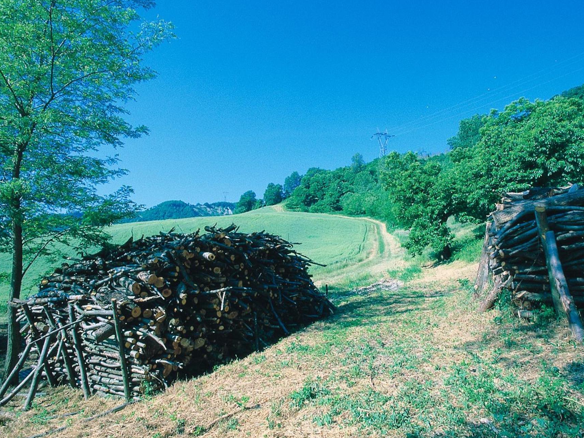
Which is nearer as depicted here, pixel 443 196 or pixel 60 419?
pixel 60 419

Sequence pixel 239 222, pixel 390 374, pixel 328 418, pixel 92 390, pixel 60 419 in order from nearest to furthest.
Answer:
pixel 328 418, pixel 390 374, pixel 60 419, pixel 92 390, pixel 239 222

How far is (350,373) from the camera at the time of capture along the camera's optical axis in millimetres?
5085

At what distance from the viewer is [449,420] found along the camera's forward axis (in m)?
3.34

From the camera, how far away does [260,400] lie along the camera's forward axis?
16.1 ft

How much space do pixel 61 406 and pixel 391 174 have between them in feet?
79.1

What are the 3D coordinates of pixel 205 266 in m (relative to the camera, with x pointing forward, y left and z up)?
(7.86, 2.08, -1.15)

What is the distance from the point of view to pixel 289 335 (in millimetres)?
8574

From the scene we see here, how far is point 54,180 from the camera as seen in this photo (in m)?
9.14

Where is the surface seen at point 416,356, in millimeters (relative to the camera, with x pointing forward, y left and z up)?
(5334, -2129, -2352)

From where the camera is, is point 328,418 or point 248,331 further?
point 248,331

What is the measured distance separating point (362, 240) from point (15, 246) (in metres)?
38.7

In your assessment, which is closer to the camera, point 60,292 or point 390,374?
point 390,374

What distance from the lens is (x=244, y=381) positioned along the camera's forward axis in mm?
5787

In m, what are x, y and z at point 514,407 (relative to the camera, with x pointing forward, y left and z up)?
(3.30, -2.39, -2.02)

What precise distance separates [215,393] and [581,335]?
583cm

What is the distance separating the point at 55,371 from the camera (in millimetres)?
7787

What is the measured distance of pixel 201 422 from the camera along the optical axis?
456cm

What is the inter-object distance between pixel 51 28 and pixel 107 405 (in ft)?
28.9

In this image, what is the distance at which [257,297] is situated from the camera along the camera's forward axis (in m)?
8.82

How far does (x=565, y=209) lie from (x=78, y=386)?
10850mm

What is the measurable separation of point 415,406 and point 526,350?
233 centimetres

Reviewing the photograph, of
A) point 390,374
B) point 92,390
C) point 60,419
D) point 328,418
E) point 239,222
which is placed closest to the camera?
point 328,418
